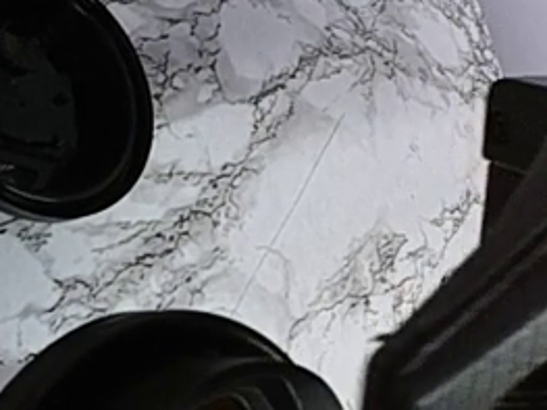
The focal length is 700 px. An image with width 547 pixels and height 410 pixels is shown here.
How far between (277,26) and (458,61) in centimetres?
25.2

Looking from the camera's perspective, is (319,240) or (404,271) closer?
(319,240)

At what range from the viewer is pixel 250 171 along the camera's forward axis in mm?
317

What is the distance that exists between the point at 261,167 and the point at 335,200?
0.061 m

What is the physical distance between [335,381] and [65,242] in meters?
0.164

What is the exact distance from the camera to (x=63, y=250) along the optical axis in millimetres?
229

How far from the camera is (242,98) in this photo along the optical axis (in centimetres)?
32.3

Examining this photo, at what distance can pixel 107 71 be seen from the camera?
0.240 m

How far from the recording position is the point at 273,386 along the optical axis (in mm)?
109

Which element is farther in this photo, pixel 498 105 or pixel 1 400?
pixel 498 105

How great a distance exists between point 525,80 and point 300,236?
0.198 m

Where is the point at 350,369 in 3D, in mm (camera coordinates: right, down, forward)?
(40, 83, 348)

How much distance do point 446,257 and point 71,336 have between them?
390 millimetres

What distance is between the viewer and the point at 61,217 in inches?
8.00

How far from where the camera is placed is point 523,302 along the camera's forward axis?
8.9cm

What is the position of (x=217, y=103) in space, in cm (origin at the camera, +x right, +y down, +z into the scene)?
(-2.5, -4.5, 30.9)

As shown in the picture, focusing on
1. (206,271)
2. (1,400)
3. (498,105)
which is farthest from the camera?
(206,271)

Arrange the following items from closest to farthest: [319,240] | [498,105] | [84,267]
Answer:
[498,105], [84,267], [319,240]

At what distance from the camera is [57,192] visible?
210 mm

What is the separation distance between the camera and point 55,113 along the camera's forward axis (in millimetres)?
234

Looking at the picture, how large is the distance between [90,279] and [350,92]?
22.1 cm

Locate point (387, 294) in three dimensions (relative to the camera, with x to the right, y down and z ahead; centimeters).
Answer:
(6.5, 5.0, 39.1)
